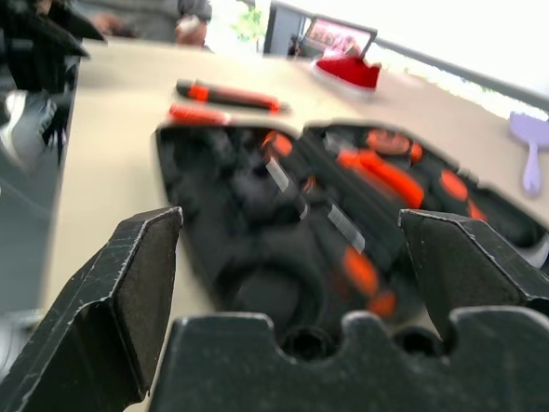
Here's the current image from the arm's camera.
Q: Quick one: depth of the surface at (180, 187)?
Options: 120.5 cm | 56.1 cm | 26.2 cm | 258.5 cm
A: 26.2 cm
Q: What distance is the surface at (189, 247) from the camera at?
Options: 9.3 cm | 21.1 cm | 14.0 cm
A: 21.1 cm
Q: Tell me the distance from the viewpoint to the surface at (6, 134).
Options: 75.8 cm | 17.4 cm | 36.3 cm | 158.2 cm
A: 75.8 cm
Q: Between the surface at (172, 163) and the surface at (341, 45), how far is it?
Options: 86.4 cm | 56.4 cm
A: 86.4 cm
